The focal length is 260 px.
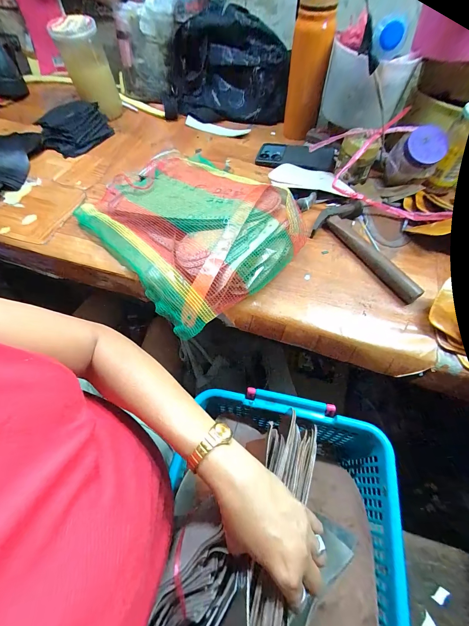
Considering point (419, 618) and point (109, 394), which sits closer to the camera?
point (109, 394)

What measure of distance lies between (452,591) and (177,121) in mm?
1114

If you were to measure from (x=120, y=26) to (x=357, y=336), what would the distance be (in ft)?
3.129

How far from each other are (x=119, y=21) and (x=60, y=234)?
0.637 m

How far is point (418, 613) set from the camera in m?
0.414

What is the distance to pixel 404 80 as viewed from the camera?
1.596 ft

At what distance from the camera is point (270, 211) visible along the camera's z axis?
41.7cm

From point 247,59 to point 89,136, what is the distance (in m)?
0.415

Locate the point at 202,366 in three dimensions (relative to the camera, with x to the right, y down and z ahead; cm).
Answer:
(-7.6, 12.4, 61.6)

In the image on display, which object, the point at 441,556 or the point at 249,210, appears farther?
the point at 441,556

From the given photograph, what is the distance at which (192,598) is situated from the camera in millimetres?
266

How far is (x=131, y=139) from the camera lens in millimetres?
654

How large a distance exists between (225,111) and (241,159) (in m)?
0.201

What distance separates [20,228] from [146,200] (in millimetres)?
238

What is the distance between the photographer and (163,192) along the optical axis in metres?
0.490

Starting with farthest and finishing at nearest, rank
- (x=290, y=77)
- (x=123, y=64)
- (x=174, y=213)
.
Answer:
(x=123, y=64) > (x=290, y=77) > (x=174, y=213)

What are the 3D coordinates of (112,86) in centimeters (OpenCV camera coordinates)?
(-32.5, -60.4, 70.0)

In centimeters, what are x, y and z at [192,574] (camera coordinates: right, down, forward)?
(-4.2, 26.5, 26.7)

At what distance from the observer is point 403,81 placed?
0.488 m

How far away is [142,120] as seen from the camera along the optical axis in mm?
700

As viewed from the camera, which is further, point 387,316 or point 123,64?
point 123,64

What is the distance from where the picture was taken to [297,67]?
584mm

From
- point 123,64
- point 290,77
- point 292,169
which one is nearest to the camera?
point 292,169
